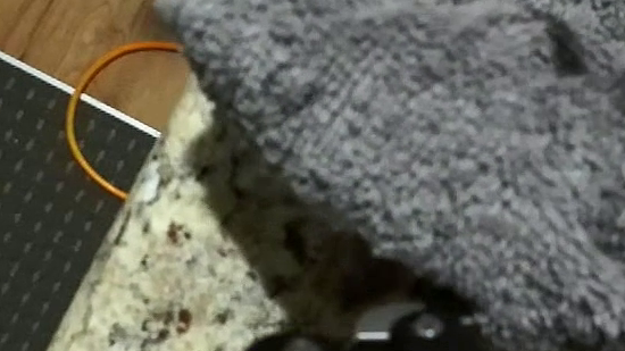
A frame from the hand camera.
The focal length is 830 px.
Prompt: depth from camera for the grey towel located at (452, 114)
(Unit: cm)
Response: 13.5 centimetres or so.

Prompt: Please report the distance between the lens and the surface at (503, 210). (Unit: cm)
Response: The surface at (503, 210) sits about 13.0 centimetres away.

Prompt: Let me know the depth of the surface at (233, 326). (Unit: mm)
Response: I'd say 202 millimetres.

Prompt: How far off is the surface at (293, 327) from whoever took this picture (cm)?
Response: Depth: 20.2 centimetres.

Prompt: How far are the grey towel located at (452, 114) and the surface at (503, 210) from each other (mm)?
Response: Best guess: 18 millimetres.

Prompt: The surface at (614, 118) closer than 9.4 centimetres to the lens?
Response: No.

